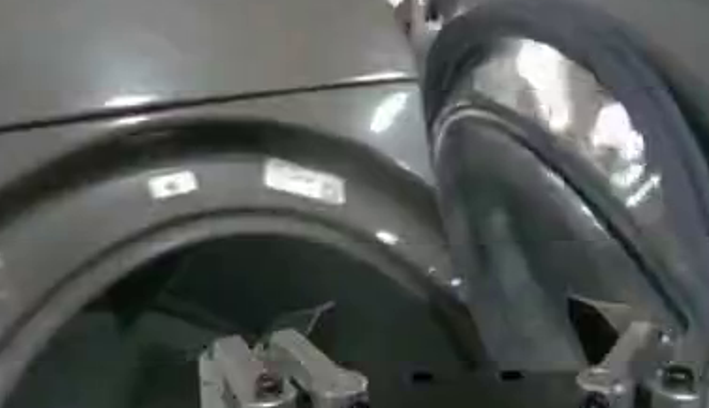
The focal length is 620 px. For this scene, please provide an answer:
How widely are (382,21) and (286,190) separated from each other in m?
0.269

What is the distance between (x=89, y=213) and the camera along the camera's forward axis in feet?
1.451

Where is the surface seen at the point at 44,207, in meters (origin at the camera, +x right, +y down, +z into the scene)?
(-0.201, 0.002, 0.432)

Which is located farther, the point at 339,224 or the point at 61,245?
the point at 339,224

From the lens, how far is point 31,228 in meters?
0.422

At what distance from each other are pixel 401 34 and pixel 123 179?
37.4cm

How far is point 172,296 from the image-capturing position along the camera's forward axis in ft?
1.521

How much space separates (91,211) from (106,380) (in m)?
0.112

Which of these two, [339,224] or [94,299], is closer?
[94,299]

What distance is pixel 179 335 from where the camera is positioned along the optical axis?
0.460 meters

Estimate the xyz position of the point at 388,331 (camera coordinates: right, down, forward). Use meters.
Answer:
(0.031, 0.112, 0.555)

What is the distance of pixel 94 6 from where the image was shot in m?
0.509

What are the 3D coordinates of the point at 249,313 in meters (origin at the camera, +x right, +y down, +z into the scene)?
(-0.079, 0.084, 0.497)

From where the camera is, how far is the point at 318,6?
0.650 metres

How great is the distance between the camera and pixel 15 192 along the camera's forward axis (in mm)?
429

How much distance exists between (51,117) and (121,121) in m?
0.045

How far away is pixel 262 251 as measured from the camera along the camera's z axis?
509 mm

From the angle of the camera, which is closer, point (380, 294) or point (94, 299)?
point (94, 299)

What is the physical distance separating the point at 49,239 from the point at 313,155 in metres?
0.221

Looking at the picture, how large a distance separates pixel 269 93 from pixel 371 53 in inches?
5.82

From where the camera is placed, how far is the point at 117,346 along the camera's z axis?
0.432m
